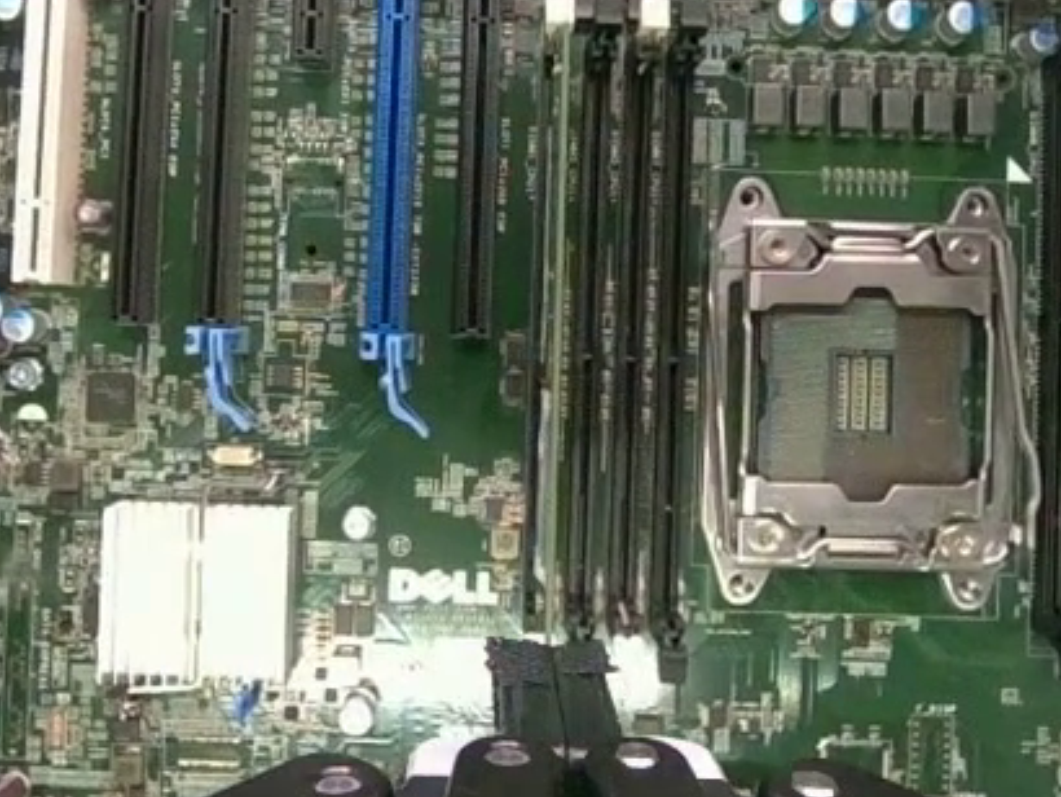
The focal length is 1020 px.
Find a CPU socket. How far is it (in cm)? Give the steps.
Pixel: (868, 436)
Edges: (865, 567), (877, 223)
Apparent span = √((877 - 865)² + (567 - 223)²) = 344 px
Physical span ≈ 8.3 cm
Depth = focal length × physical span / apparent span = 1020 × 8.3 / 344 = 24.6 cm
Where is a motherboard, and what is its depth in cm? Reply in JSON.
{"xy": [643, 218], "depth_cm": 25.0}
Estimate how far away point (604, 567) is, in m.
0.246
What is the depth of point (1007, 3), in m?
0.254
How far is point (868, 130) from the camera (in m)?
0.252
